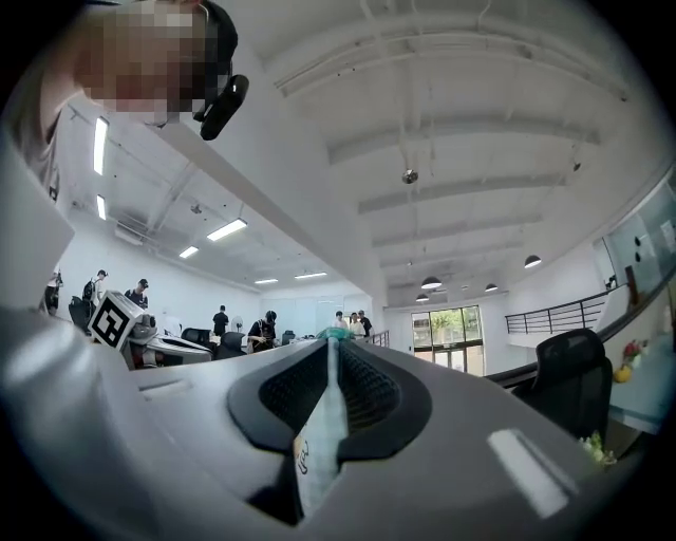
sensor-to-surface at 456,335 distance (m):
5.8
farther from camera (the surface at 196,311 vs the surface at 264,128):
surface at 196,311
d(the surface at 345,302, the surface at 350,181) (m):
4.1
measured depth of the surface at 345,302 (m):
5.7
